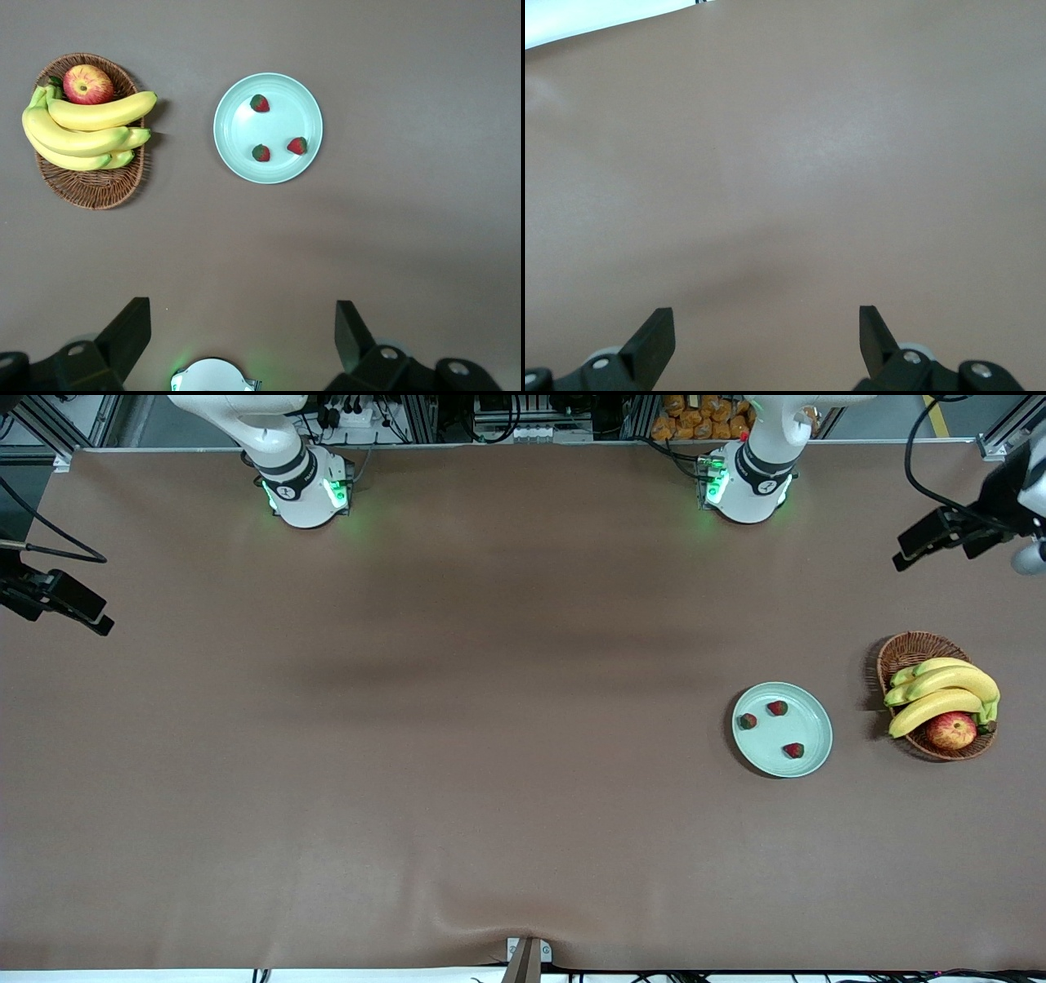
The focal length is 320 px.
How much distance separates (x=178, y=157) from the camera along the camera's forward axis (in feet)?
2.00

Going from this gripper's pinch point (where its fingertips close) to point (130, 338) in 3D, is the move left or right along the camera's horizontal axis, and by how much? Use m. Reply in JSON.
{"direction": "left", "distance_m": 0.044}

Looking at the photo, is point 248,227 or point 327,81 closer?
point 327,81

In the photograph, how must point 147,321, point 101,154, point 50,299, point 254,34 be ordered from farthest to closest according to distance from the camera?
1. point 50,299
2. point 254,34
3. point 101,154
4. point 147,321

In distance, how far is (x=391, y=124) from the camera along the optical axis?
23.35 inches

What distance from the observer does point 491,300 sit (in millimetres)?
666

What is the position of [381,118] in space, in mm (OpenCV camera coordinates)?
(224, -151, 591)

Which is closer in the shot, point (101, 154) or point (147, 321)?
point (147, 321)

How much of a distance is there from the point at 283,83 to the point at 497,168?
0.45m

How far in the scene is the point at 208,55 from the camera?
1.874ft

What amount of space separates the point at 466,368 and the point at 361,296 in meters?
0.61

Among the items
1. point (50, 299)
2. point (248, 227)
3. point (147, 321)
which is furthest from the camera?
point (50, 299)

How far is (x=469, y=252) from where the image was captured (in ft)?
2.12

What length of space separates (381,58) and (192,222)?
0.47m

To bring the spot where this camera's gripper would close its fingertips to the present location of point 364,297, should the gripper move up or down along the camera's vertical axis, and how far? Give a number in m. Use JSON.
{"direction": "down", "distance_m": 0.147}

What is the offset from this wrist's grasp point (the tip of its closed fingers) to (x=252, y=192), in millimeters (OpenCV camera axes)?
(-10, -75, 459)

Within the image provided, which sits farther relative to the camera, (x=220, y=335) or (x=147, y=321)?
(x=220, y=335)

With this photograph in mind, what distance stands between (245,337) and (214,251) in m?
0.21

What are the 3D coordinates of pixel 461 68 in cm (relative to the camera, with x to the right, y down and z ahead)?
(36.2, -23.8, 57.1)

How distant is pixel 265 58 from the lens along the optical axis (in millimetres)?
571

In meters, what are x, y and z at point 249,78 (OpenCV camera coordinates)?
(-0.024, -0.212, 0.555)

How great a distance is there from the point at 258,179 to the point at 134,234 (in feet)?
0.93

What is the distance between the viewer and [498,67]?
569mm

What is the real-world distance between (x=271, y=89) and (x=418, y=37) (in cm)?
27.9

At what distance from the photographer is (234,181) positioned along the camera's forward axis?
0.62 m

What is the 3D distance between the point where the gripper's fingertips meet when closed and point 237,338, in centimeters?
58.3

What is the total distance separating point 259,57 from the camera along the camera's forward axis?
0.57 metres
